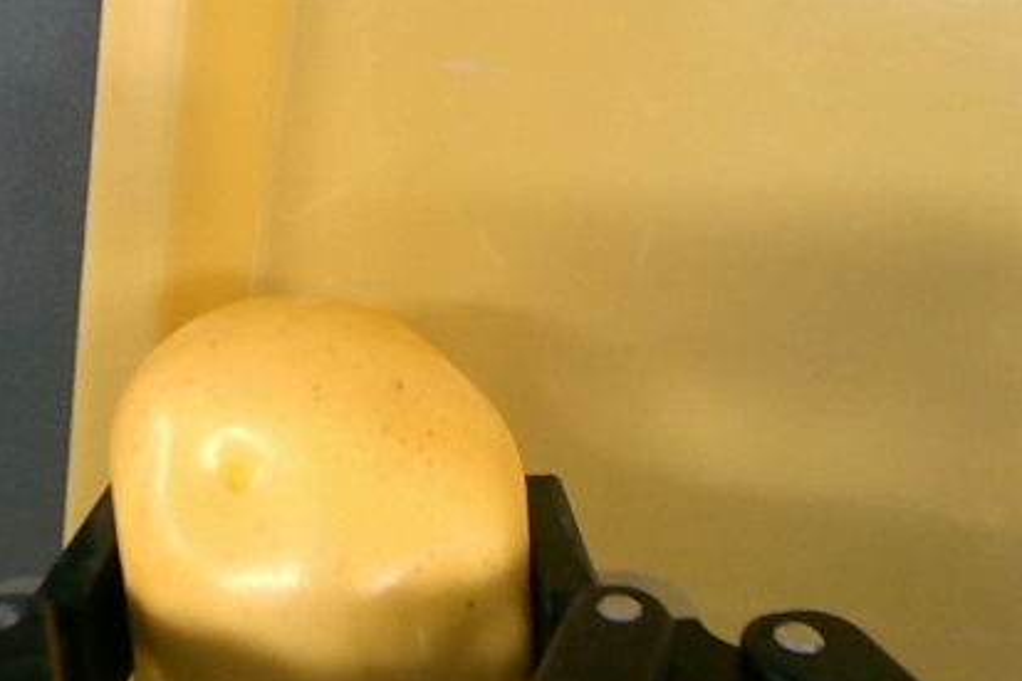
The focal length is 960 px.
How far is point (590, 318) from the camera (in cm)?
18.0
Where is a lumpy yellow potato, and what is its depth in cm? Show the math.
Location: (322, 513)
Edge pixels: (120, 541), (525, 541)
Apparent size = 525 - 120 = 405 px
True size: about 5.4 cm
Depth = focal length * true size / apparent size = 960 * 5.4 / 405 = 12.8 cm
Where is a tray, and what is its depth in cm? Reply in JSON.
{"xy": [691, 35], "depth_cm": 17.1}
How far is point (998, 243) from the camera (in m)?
0.172
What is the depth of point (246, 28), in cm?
16.5
